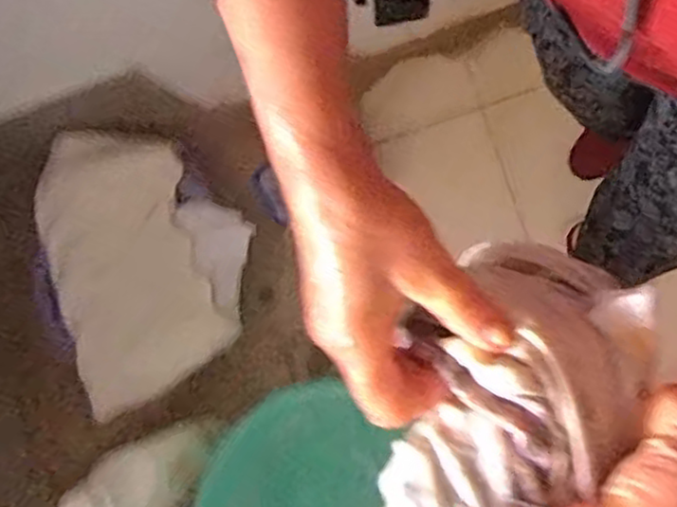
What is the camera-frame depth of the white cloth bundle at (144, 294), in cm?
109.5
